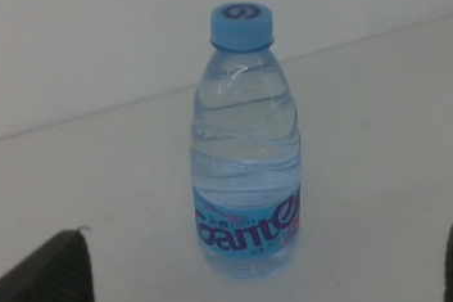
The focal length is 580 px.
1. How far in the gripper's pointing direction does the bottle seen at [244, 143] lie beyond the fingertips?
That'd be 17.8 cm.
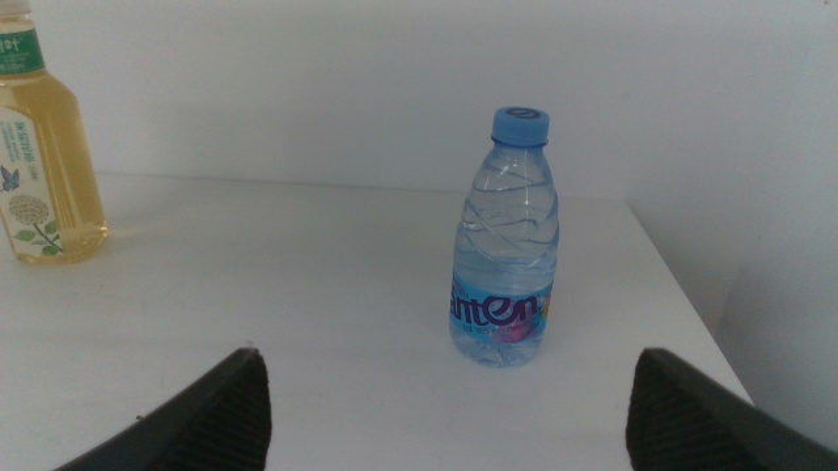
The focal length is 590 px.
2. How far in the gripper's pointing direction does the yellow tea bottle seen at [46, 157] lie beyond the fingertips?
That'd be 33.3 cm.
